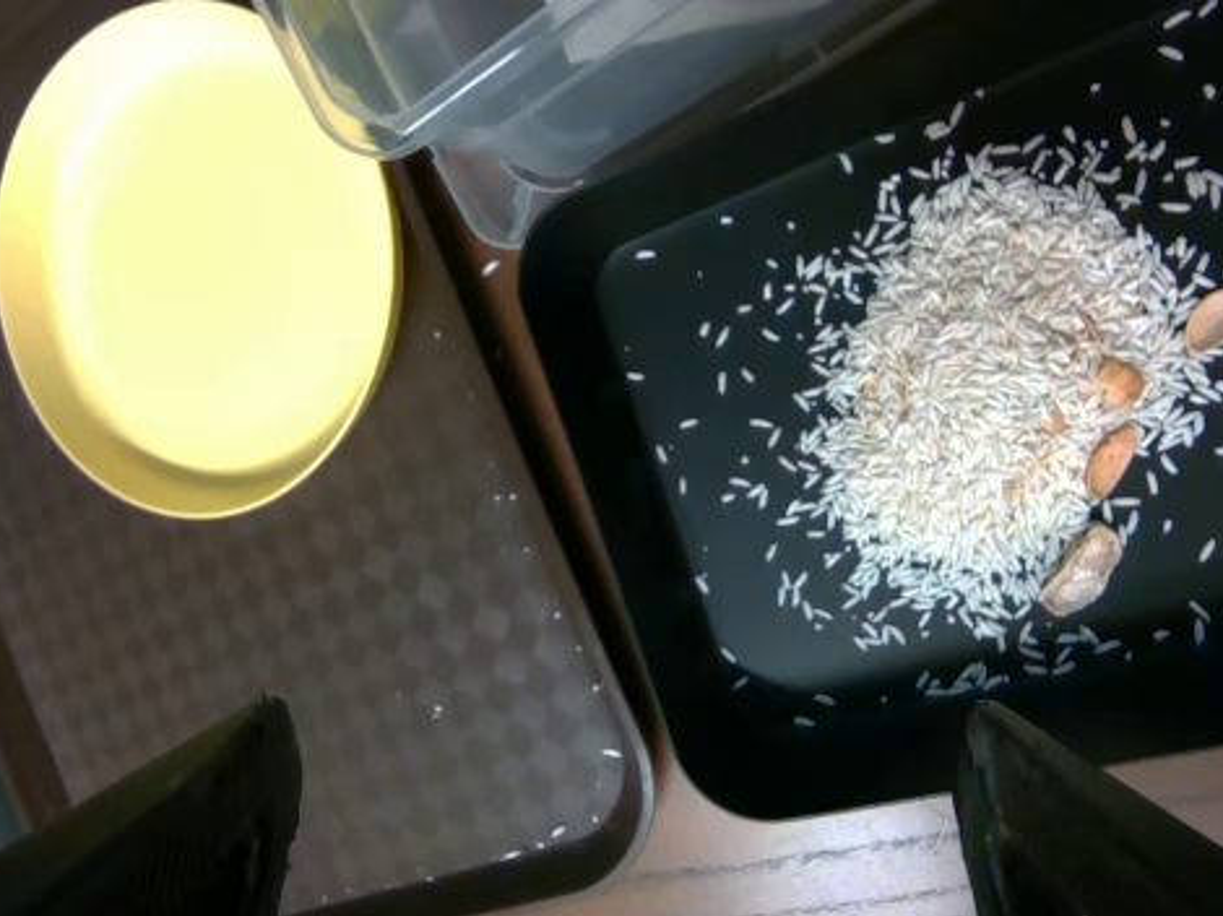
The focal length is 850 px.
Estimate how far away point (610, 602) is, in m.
0.287
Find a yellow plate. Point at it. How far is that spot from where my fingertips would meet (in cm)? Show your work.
Where the fingertips would meet: at (615, 775), depth ≈ 9.5 cm
Yellow plate: at (199, 225), depth ≈ 32.1 cm
Forward = object depth − fingertip depth = 32.1 − 9.5 = 22.6 cm
Right of the fingertips ≈ -16.0 cm
Down from the fingertips ≈ -12.6 cm
Straight-line distance = √(forward² + right² + down²) = √(22.6² + (-16.0)² + (-12.6)²) = 30.4 cm
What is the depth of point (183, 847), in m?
0.081
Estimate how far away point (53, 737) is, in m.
0.382
